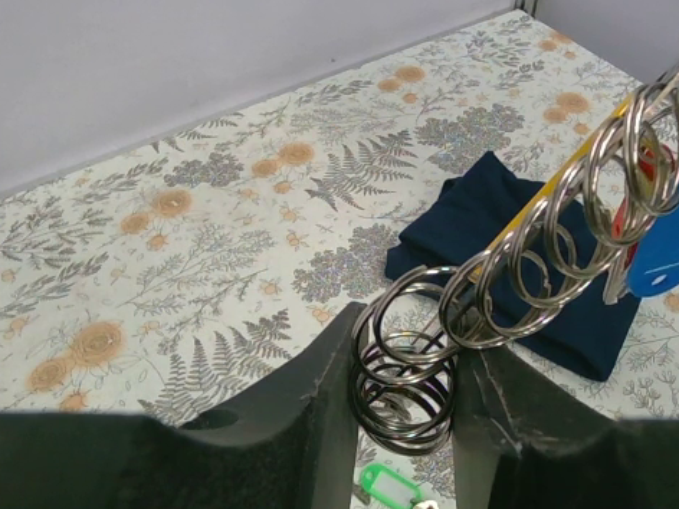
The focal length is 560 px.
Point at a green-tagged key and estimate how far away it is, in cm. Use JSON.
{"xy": [381, 482], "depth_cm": 41.2}
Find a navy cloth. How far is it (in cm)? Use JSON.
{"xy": [583, 341], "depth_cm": 46.4}
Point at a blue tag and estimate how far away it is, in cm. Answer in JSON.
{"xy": [672, 248], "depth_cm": 14.7}
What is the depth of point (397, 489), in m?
0.410
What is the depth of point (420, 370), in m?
0.114
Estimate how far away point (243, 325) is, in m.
0.496
